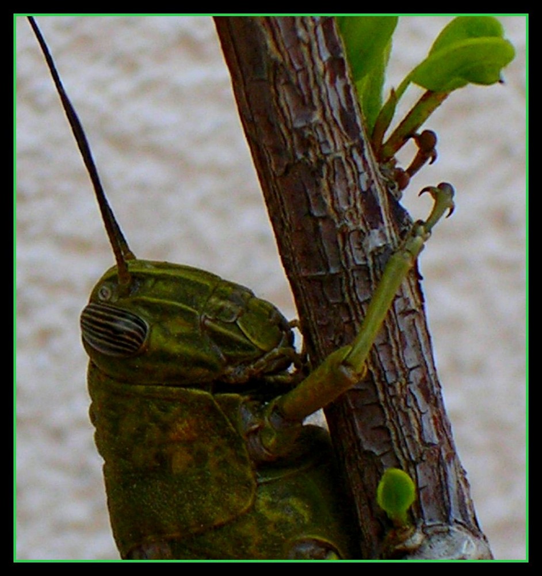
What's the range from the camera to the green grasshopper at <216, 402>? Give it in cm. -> around 6.4 centimetres
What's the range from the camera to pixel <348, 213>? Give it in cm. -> around 5.9 centimetres
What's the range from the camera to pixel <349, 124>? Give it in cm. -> around 5.8 centimetres
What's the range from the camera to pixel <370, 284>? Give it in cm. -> around 5.9 centimetres
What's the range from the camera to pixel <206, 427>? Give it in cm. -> around 6.4 centimetres
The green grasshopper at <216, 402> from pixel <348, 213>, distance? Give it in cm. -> around 1.2 centimetres
